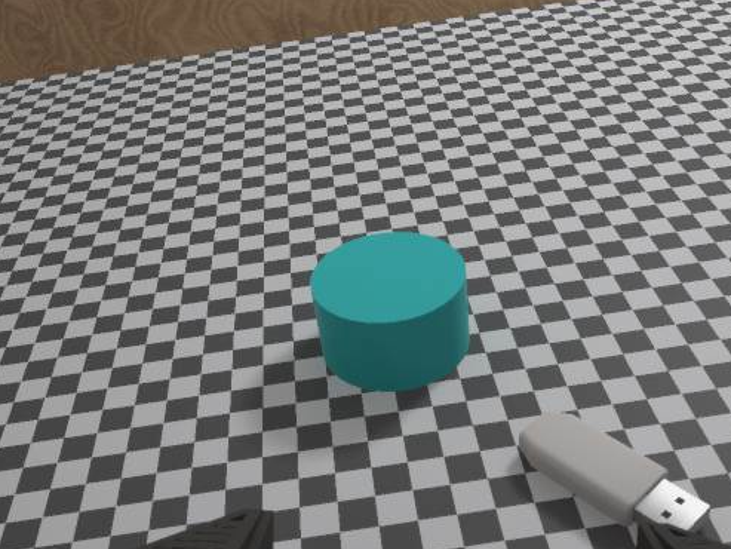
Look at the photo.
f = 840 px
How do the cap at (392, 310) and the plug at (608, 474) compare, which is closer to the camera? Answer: plug
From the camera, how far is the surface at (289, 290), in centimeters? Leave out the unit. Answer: 28.3
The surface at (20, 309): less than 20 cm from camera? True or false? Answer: False
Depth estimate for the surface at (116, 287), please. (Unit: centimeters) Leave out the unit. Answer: 29.6
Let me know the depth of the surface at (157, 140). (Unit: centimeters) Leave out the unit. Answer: 39.3
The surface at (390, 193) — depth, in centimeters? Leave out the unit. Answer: 32.8
